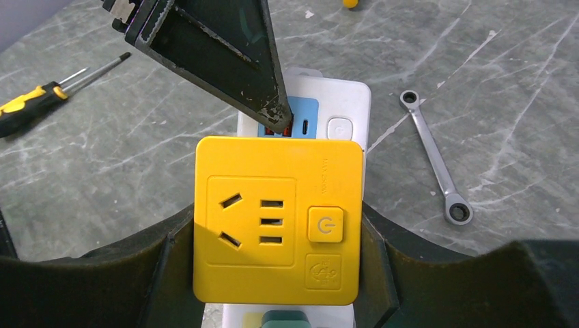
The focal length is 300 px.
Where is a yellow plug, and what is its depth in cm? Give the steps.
Position in the image: (278, 186)
Opposite edges: (195, 219), (360, 223)
Apparent span = sqrt((360 - 195)^2 + (223 - 219)^2) = 165 px
Physical span: about 5.7 cm
Depth = focal length * physical span / apparent span = 300 * 5.7 / 165 = 10.4 cm
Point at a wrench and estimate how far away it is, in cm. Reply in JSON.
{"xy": [457, 206], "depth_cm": 25.6}
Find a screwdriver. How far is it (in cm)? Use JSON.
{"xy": [29, 107], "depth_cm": 36.9}
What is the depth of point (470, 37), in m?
0.318
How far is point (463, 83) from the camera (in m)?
0.299
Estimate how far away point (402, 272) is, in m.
0.067
